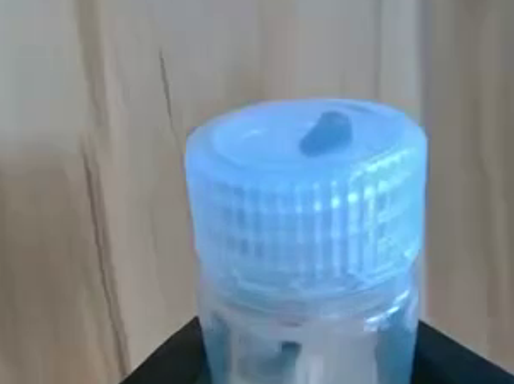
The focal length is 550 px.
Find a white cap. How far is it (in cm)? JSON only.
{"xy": [306, 166], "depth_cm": 7.6}
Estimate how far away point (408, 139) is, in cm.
8.2
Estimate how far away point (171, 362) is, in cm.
8.2
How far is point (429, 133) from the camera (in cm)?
15.4
